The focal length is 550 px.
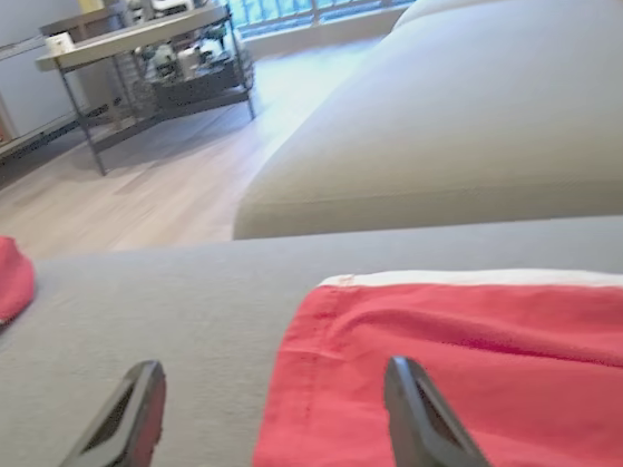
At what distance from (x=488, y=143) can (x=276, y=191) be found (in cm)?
24.7

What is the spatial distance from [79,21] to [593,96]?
291.7 cm

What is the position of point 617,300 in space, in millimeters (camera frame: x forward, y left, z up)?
(225, -121, -27)

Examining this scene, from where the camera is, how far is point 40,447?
0.286m

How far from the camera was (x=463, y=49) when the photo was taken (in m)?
1.066

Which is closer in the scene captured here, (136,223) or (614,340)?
(614,340)

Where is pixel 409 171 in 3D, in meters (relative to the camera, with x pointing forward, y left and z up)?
(0.644, -0.108, 0.067)

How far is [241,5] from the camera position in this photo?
4259mm

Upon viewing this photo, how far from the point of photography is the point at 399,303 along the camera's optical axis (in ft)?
0.809

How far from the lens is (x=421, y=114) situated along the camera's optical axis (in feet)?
2.520

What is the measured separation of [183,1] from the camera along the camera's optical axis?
114.96 inches

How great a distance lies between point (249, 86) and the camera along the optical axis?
277.6 cm

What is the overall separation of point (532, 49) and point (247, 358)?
32.82 inches

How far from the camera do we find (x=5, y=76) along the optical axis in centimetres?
252.2

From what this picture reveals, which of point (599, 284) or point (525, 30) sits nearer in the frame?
point (599, 284)

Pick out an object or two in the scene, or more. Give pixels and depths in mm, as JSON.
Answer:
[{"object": "garment", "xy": [532, 397], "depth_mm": 191}]

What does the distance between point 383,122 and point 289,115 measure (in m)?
1.793

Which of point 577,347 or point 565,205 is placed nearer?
point 577,347
